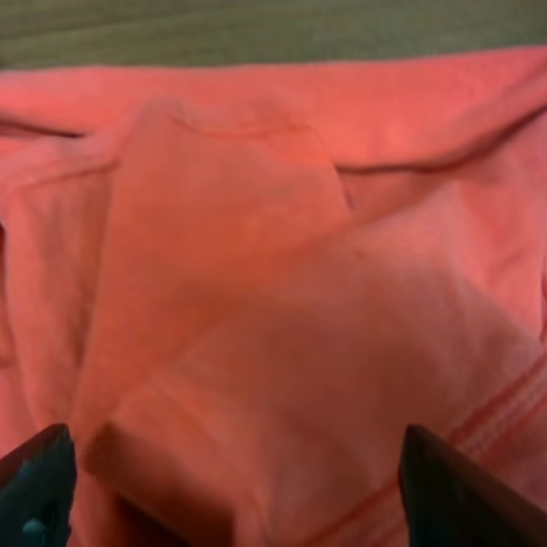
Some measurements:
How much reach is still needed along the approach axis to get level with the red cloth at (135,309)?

That'd be 49 millimeters.

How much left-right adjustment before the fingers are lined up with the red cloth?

Looks like 29 millimeters to the left.

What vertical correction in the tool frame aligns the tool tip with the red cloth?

The red cloth is 3 millimeters up.

